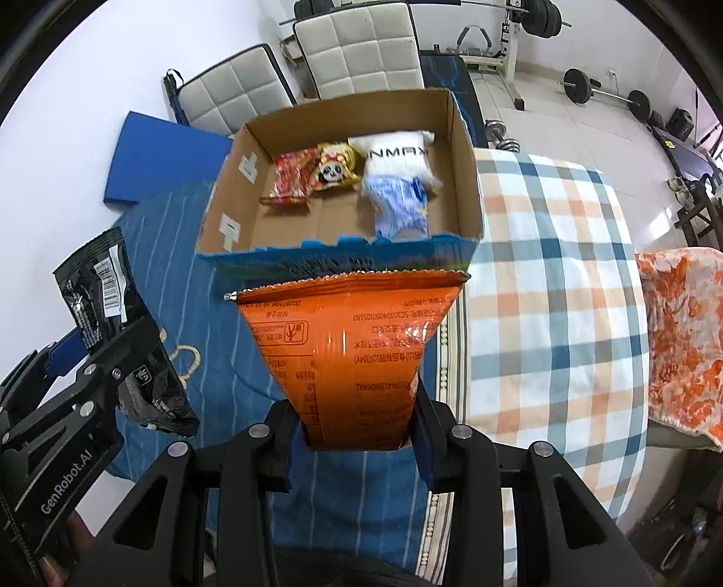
From where the picture was taken, the orange snack bag near column 348, row 352 is about 84mm away.
Comparing the white pack near column 398, row 156 with the spot at pixel column 560, row 114, the nearer to the camera is the white pack near column 398, row 156.
Looking through the camera, the red packet near column 289, row 179 is about 392mm away.
From where the picture was taken, the checked blanket near column 551, row 280 is about 302mm away.
Measured in 3D, the distance from the blue-white packet near column 400, row 208 to the orange snack bag near column 348, row 352 is 261mm.
Of the spot at pixel column 392, row 471 and the yellow panda packet near column 334, row 171, nearest the camera position is the spot at pixel column 392, row 471.
The estimated depth of the blue-white packet near column 400, row 208 from the camera is 306mm.
